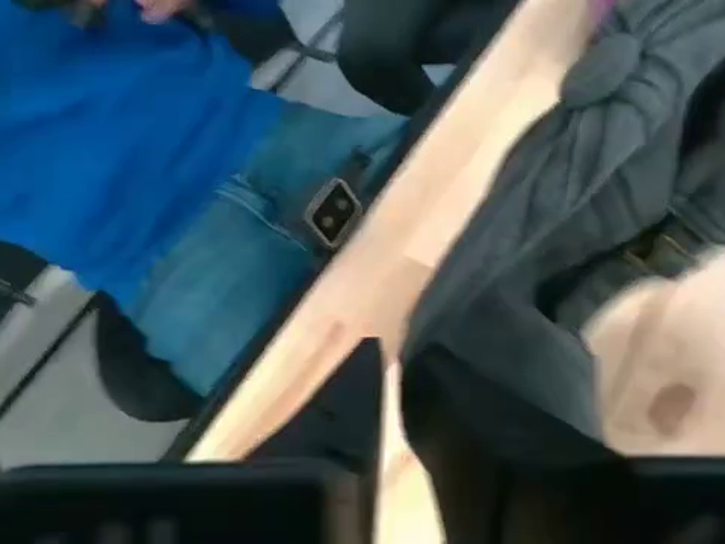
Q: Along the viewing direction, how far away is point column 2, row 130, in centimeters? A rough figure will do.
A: The z-distance from the camera to point column 2, row 130 is 53 centimeters.
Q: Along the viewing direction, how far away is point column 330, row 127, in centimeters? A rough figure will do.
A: The z-distance from the camera to point column 330, row 127 is 65 centimeters.
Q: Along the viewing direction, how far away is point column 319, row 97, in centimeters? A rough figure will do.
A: The z-distance from the camera to point column 319, row 97 is 196 centimeters.
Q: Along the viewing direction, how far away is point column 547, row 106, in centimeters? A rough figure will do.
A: The z-distance from the camera to point column 547, row 106 is 40 centimeters.
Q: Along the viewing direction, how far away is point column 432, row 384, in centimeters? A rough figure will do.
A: The z-distance from the camera to point column 432, row 384 is 9 centimeters.
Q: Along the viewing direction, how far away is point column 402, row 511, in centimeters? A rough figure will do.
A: The z-distance from the camera to point column 402, row 511 is 29 centimeters.
